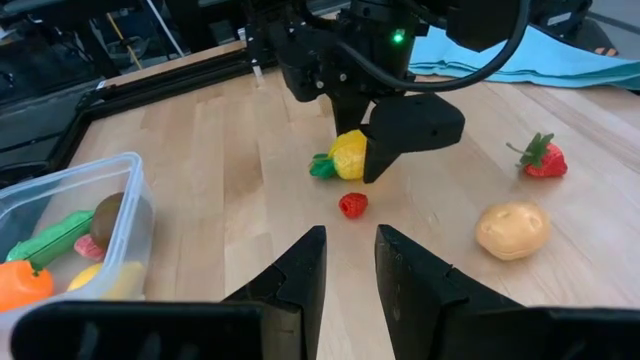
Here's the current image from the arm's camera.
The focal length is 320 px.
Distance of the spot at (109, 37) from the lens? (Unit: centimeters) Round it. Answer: Approximately 188 centimeters.
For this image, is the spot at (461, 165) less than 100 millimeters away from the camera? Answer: no
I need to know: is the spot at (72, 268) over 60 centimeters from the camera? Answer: no
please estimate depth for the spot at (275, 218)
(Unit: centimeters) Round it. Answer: Maybe 32 centimeters.
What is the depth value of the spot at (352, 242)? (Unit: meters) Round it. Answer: It's 0.29 meters away.
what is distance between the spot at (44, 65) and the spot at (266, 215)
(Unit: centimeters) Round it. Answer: Just about 361 centimeters.
